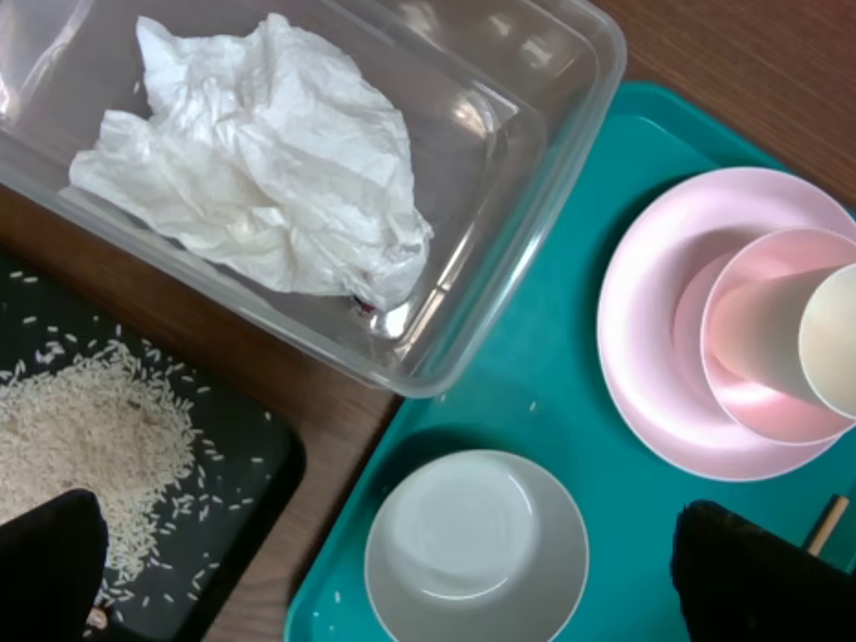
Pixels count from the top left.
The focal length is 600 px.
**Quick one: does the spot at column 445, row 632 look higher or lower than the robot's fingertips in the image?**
In the image, the spot at column 445, row 632 appears lower than the robot's fingertips.

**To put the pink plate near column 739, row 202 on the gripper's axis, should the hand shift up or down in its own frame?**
Move the gripper down.

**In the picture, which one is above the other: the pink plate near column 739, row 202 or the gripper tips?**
In the picture, the pink plate near column 739, row 202 is above the gripper tips.

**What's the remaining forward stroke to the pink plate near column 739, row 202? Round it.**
29 cm in the pointing direction.

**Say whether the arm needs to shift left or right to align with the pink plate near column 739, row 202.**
I'd say right.

